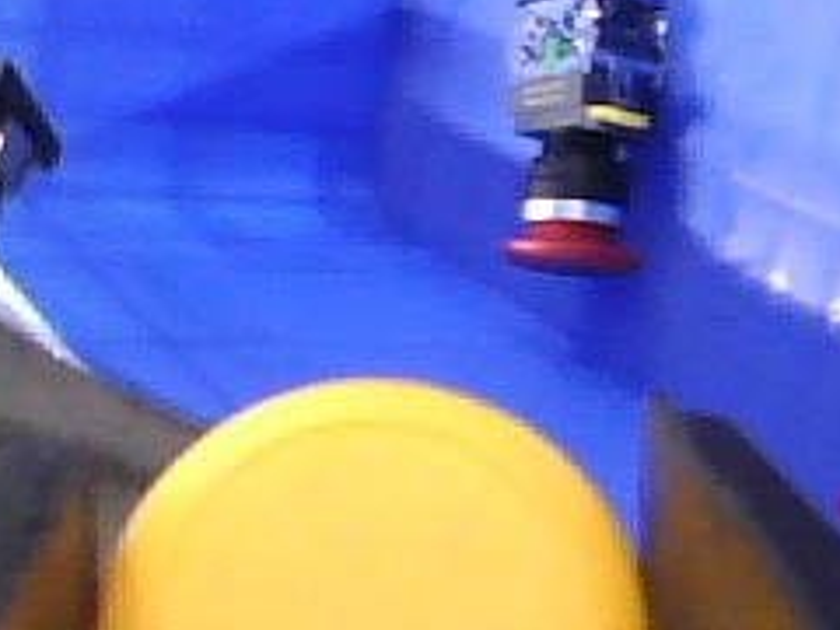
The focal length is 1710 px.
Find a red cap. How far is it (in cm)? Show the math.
Position in the image: (568, 250)
Edge pixels: (505, 248), (631, 248)
Apparent size = 631 - 505 = 126 px
Real size ~ 3.4 cm
Depth = focal length * real size / apparent size = 1710 * 3.4 / 126 = 46.1 cm
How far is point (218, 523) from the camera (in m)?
0.106
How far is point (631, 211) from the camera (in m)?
0.478
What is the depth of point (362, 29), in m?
0.590
